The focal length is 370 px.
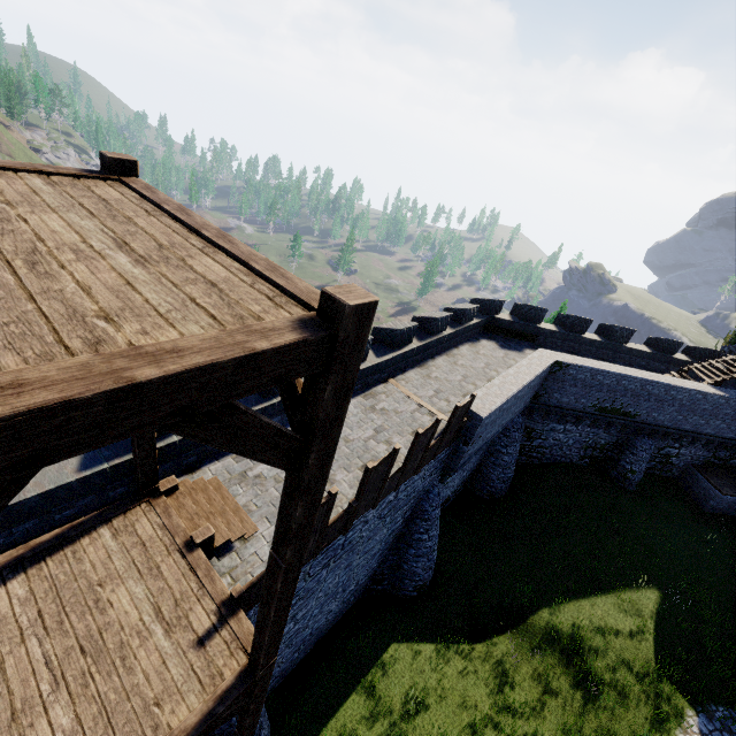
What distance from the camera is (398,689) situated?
492 inches

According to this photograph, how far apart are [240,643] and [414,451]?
5.34 m

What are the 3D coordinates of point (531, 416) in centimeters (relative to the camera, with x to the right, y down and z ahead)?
(897, 267, 2014)

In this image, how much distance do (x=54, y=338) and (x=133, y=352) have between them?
40cm

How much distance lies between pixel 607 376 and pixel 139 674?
20.7m

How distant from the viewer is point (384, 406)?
1294 cm

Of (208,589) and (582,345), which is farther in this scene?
(582,345)

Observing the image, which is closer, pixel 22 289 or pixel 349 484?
pixel 22 289

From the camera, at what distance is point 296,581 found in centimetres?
434

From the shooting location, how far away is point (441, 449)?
11.8 m

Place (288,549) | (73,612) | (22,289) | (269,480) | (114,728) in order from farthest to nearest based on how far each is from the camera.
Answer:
(269,480) → (73,612) → (114,728) → (288,549) → (22,289)

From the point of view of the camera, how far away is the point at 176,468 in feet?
28.3

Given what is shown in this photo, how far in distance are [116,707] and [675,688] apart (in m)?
17.7

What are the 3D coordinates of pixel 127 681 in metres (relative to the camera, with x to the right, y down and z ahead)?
(-3.31, 4.30, 5.05)

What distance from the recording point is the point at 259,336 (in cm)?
210

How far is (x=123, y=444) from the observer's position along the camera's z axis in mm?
7746

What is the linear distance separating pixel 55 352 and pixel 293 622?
1072 centimetres

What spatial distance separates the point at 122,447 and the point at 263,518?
3.32 m

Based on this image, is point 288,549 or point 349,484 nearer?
point 288,549

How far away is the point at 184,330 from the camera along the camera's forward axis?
2.05m

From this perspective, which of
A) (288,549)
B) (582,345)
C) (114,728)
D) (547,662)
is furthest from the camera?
(582,345)

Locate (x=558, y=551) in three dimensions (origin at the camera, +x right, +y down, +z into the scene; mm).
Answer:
(9204, 8871, 17797)

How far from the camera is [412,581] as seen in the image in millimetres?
14969
